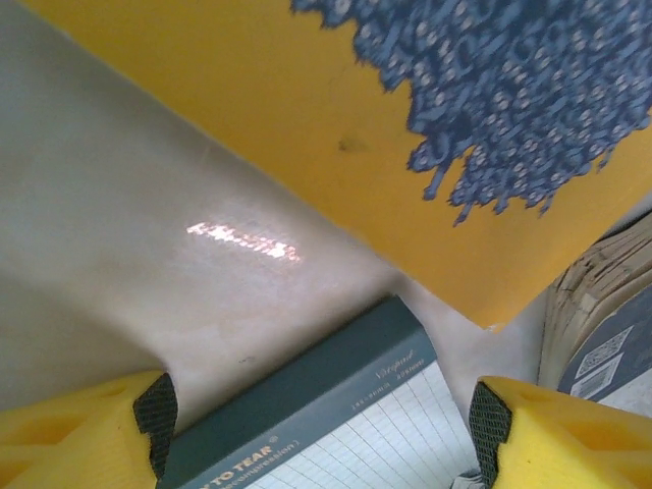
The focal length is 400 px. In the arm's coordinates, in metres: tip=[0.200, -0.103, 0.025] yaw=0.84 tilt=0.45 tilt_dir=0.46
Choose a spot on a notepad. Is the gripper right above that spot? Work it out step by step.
Notepad: at (346, 422)
Where the gripper would land: (306, 361)
Error right in the picture ≈ 0.009 m
Error up in the picture ≈ -0.023 m
Picture right, in the arm's axes = (cos(yaw), sin(yaw)) = (cos(0.84), sin(0.84)) = (0.667, 0.745)
Picture up, in the arm's axes = (-sin(yaw), cos(yaw)) = (-0.745, 0.667)
Move = error right × picture right + error up × picture up = 0.009 × (0.667, 0.745) + (-0.023) × (-0.745, 0.667) = (0.023, -0.009) m
Target = tip + move = (0.200, -0.103) + (0.023, -0.009) = (0.223, -0.112) m
Distance to move = √(0.023² + (-0.009)²) = 0.025 m
Lined up (within 0.02 m)? 0.025 ≥ 0.02, so no
